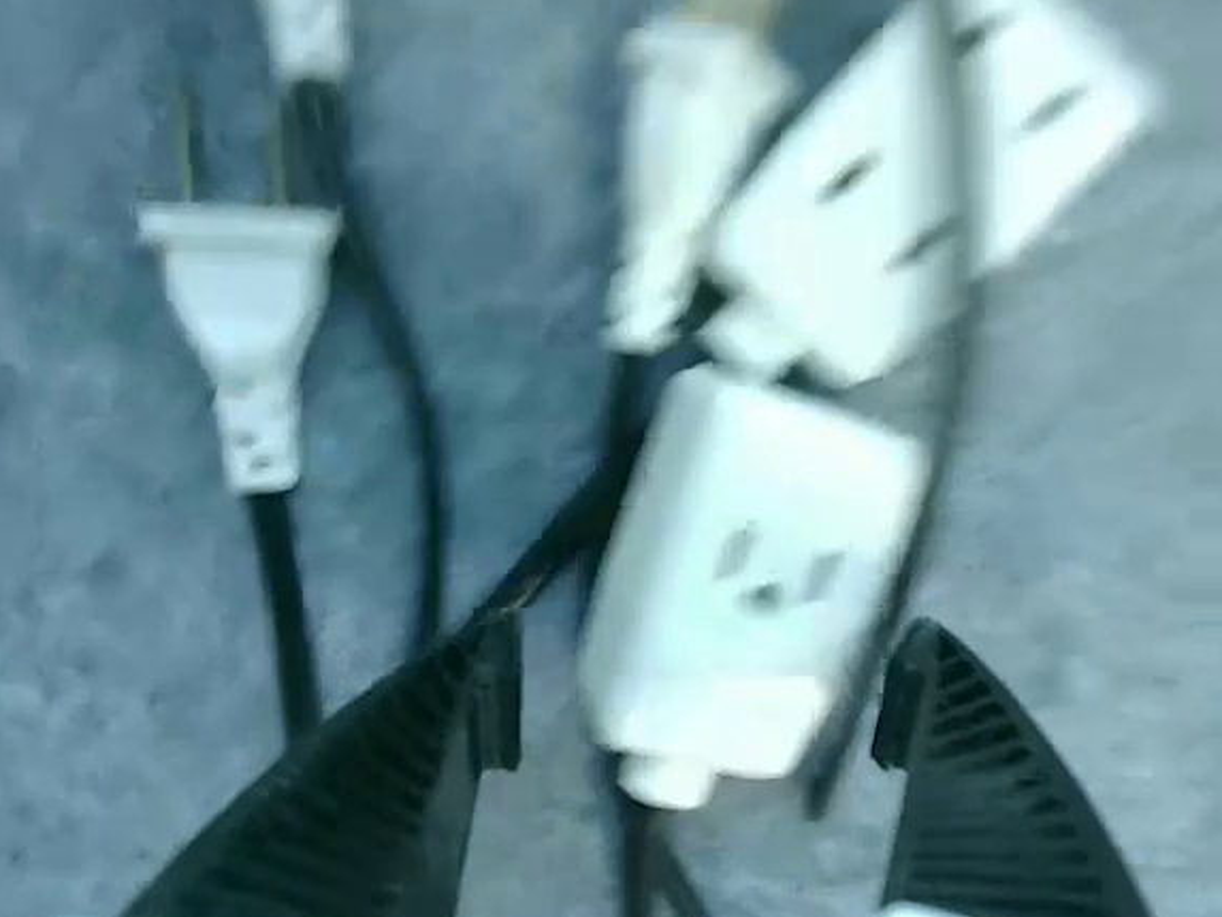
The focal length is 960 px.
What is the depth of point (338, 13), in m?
0.125
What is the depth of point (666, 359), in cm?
13.3
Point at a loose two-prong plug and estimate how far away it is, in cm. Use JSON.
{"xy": [235, 291], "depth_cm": 12.4}
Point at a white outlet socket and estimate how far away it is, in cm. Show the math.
Pixel: (747, 568)
Edges: (662, 808), (810, 399)
Size in the image = √((810 − 662)² + (808 − 399)²) = 435 px
Physical size ≈ 5.6 cm
Distance = focal length × physical size / size in the image = 960 × 5.6 / 435 = 12.4 cm
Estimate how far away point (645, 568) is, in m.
0.115
